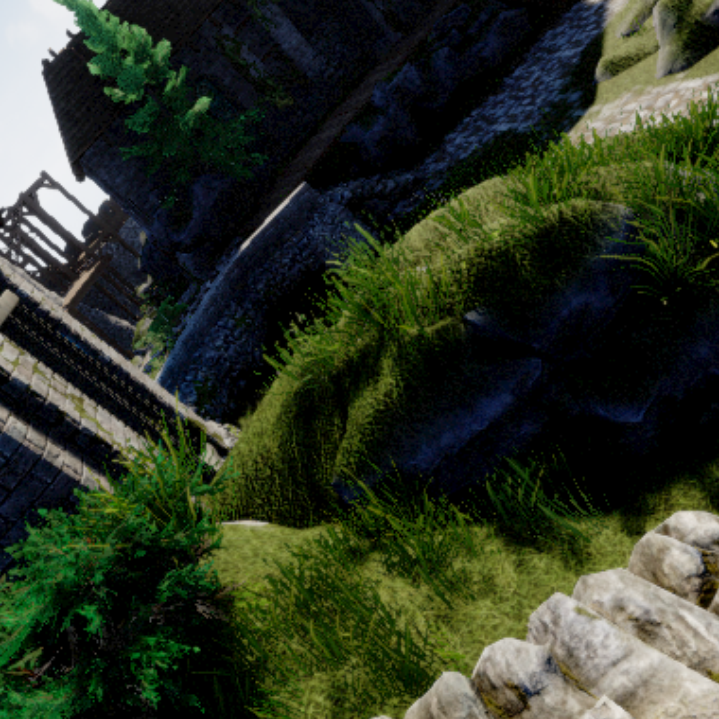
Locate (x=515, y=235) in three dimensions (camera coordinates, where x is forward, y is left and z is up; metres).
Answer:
(5.17, -1.23, 1.04)

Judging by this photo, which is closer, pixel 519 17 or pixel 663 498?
pixel 663 498

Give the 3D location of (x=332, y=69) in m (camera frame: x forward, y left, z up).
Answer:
(25.23, 1.32, 12.40)

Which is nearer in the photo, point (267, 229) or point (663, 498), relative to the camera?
point (663, 498)

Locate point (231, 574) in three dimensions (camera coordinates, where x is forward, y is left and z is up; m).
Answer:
(4.35, 0.95, -1.53)

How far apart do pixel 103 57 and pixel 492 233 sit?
19.2 m

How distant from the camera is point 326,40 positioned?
25.0m

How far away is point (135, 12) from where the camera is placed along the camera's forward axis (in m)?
22.4

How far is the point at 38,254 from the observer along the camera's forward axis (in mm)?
42541

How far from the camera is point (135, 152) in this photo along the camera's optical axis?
20.2m

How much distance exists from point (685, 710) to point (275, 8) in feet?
87.5

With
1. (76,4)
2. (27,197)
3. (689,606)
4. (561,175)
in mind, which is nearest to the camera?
(689,606)

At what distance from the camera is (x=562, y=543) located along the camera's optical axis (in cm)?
412

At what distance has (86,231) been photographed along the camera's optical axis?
48412 mm

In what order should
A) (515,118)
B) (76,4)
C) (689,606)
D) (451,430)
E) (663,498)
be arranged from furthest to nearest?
(76,4)
(515,118)
(451,430)
(663,498)
(689,606)

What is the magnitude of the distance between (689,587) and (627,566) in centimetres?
49

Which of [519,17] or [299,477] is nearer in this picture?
[299,477]

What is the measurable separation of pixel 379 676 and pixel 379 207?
16.0 metres

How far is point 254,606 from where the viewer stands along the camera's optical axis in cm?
377

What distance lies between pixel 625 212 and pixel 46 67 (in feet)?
81.2

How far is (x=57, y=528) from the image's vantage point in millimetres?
3968

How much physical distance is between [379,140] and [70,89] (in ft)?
41.6

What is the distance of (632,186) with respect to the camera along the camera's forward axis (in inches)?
216
